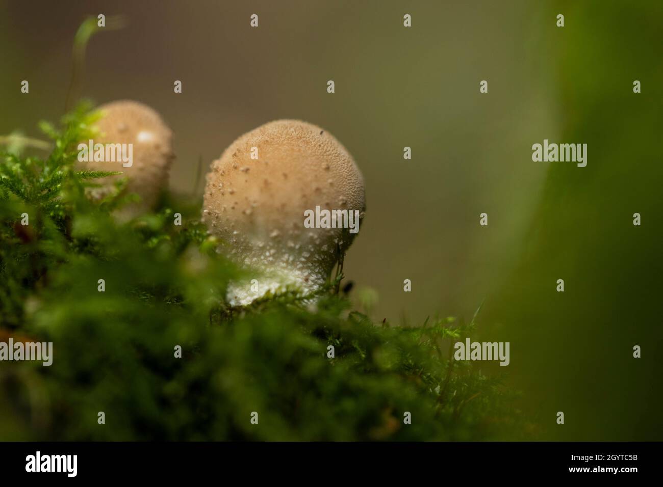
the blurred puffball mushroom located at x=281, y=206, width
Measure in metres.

0.028m

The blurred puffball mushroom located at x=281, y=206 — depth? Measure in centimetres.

11.3cm

